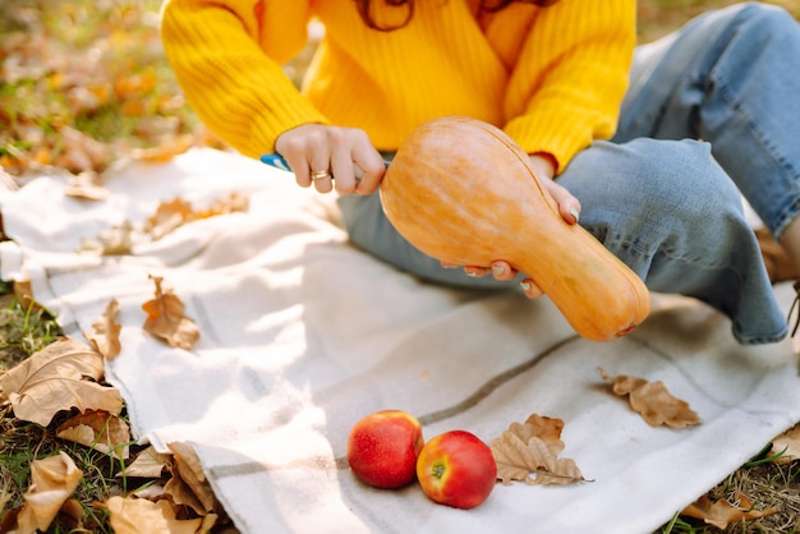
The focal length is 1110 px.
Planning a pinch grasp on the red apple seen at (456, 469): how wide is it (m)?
0.076 m.

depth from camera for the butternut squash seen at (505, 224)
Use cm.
106.4 cm.

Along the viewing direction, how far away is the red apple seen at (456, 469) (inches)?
40.2 in.

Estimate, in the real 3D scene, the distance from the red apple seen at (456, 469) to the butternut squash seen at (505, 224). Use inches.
9.3 in.

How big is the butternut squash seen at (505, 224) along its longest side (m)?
0.286 m.

